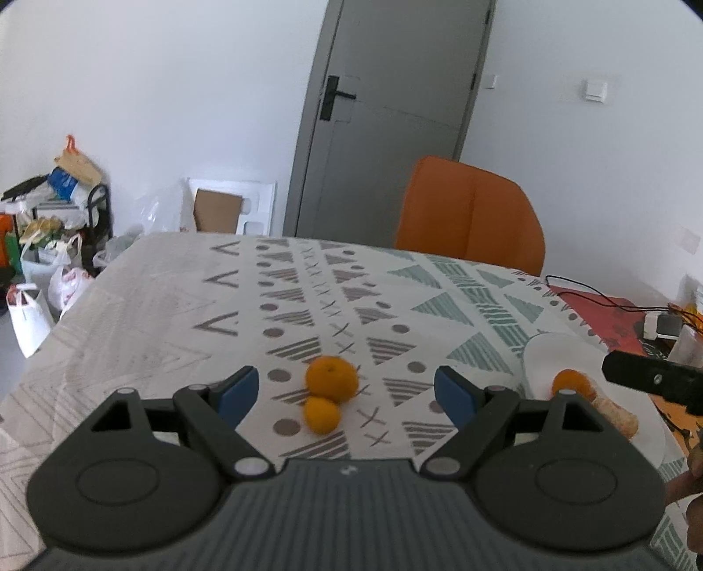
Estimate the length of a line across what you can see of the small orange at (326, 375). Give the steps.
Real size ~ 4.0 cm
Opposite edges: (307, 369), (358, 386)
Apparent size = sqrt((358 - 307)**2 + (386 - 369)**2) = 54 px
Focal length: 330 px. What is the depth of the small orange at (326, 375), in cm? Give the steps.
Depth = focal length * real size / apparent size = 330 * 4.0 / 54 = 24.4 cm
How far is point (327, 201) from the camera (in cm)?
167.7
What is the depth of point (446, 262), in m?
0.542
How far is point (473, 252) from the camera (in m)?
0.848
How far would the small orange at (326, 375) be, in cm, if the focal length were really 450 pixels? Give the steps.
Depth = focal length * real size / apparent size = 450 * 4.0 / 54 = 33.3 cm
